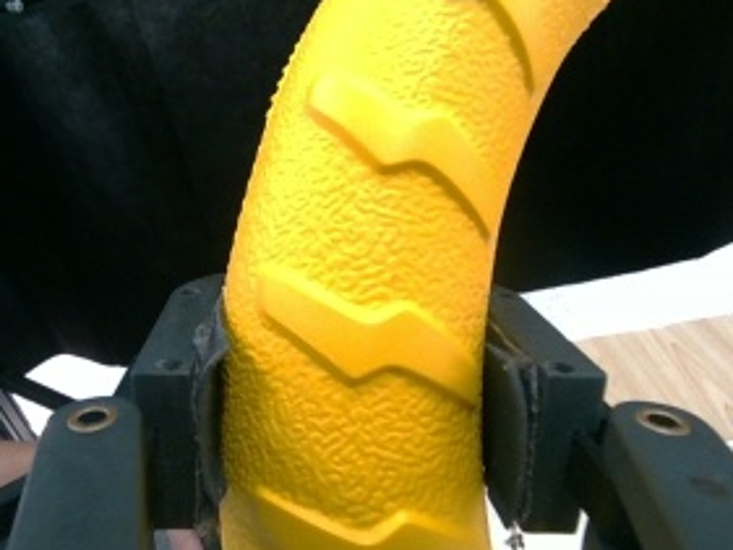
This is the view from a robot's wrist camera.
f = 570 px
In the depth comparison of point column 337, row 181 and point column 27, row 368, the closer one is point column 337, row 181.
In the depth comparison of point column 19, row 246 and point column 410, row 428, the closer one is point column 410, row 428.
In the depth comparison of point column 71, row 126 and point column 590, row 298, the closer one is point column 71, row 126.
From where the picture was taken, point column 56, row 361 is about 4.8ft away.
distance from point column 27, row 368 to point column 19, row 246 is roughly 1.2ft
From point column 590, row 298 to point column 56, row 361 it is 4.4ft.
